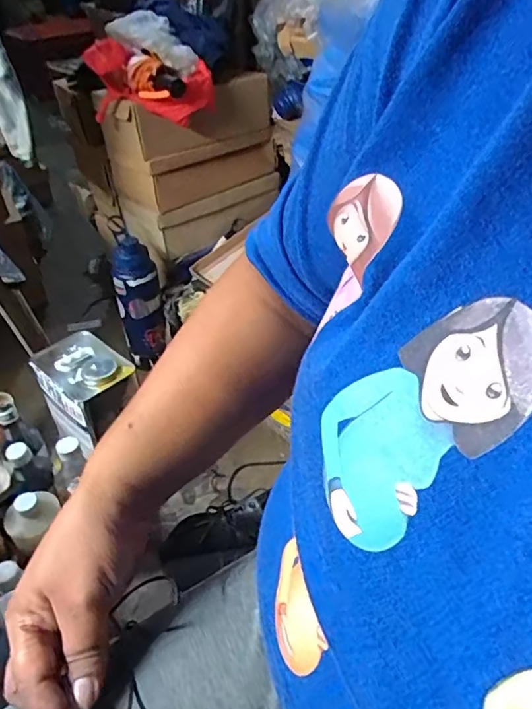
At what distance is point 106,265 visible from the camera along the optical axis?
151.1cm

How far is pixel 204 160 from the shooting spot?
1074 millimetres

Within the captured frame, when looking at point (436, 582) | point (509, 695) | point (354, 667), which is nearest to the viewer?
point (509, 695)

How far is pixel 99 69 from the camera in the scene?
3.211 ft

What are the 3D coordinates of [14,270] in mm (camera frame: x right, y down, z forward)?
(-453, -151, 949)

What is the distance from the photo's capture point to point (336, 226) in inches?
8.70

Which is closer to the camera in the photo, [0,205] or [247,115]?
[247,115]

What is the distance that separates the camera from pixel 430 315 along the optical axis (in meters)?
0.173

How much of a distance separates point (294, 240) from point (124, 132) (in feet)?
2.690

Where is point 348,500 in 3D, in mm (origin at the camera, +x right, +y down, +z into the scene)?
(28, 49, 177)

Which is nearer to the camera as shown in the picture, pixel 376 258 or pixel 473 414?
pixel 473 414

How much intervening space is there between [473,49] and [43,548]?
31.5 centimetres

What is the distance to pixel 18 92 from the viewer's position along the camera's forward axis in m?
0.855

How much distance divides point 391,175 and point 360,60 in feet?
0.204

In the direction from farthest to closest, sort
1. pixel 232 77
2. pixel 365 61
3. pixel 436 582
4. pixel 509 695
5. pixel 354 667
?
pixel 232 77, pixel 365 61, pixel 354 667, pixel 436 582, pixel 509 695

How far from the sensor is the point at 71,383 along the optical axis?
31.50 inches

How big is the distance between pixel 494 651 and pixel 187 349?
24.4 centimetres

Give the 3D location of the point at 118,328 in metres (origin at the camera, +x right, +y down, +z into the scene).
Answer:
(-0.385, -0.068, 1.373)

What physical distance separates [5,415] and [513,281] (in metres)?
0.811

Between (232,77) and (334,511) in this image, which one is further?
(232,77)

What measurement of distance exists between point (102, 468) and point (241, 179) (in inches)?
36.91

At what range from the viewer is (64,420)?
87.4cm

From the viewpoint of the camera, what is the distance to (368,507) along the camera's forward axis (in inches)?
6.73
